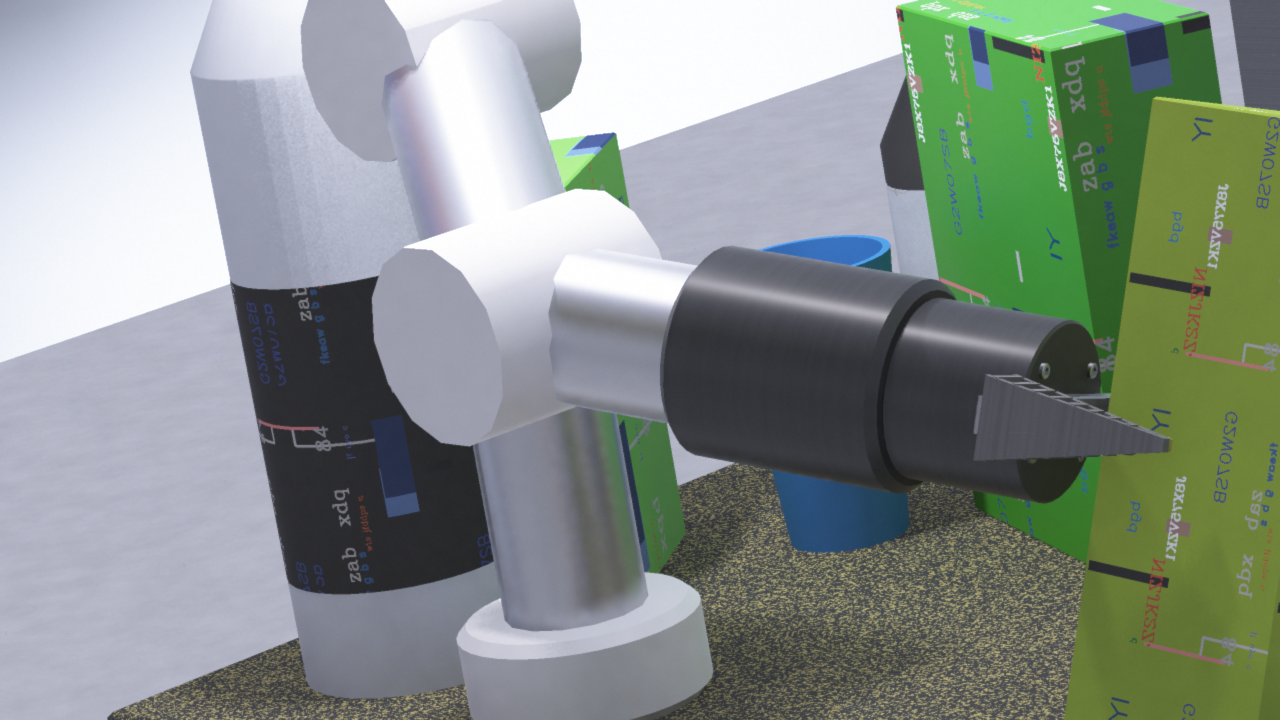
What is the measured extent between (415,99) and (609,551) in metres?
0.18

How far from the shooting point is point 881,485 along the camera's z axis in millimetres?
1655

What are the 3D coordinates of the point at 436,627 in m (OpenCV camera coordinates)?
(-0.074, 0.097, 1.941)

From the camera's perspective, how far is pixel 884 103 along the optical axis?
298.61 inches

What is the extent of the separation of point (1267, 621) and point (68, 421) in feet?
16.55

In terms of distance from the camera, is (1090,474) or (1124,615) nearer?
(1124,615)

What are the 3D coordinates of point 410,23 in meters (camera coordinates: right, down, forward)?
(-0.078, -0.114, 1.815)

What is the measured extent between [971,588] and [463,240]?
1.081 feet

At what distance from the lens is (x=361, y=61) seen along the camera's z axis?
1.84 meters

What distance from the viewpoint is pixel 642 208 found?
282.26 inches

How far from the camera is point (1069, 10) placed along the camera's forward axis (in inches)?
76.46

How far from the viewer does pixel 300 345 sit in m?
1.92

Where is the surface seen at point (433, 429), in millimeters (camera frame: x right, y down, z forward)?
(-67, 22, 1727)

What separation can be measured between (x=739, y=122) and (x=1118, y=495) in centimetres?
604.3

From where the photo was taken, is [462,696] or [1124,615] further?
[462,696]

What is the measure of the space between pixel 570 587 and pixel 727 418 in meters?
0.22

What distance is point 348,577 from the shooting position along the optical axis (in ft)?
6.36

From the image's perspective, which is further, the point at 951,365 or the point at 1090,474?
the point at 1090,474

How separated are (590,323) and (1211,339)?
0.714ft

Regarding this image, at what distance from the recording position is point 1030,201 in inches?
75.91

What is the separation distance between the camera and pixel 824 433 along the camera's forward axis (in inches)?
64.82
